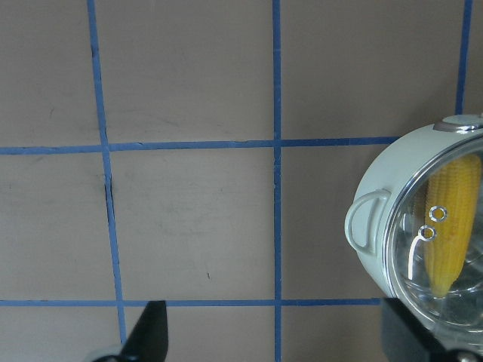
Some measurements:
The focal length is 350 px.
Q: Determine the vertical component, in the gripper camera image, of the pot located at (377, 197)'s offset from the gripper's pointing line. I need it in millimeters.
A: 19 up
Q: Is the pot located at (377, 197) sitting left or right of the fingertips?
A: right
Q: Check: the corn located at (451, 225) lies to the left of the end effector? True or false?
A: False
Q: How far must the end effector move forward until its tips are level with the pot located at (377, 197) (millimeters)? Leave out the unit.
A: 211
Q: Approach-axis distance from fingertips to the corn located at (451, 225), please. I need it in millimeters. Leave out the unit.
A: 236
